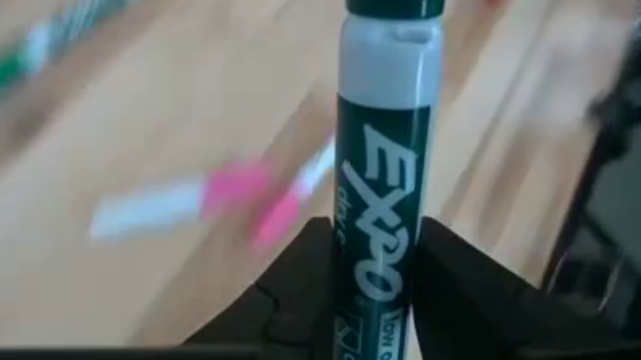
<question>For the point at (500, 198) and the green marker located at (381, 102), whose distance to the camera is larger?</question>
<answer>the point at (500, 198)</answer>
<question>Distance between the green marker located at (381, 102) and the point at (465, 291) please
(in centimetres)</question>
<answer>3.0 cm</answer>
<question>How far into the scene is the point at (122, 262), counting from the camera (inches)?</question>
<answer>9.5 in</answer>
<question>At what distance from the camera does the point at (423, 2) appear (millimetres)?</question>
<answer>72 mm</answer>
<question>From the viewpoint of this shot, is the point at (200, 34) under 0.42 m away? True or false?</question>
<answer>true</answer>
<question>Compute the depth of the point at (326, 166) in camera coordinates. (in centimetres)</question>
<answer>30.0 cm</answer>
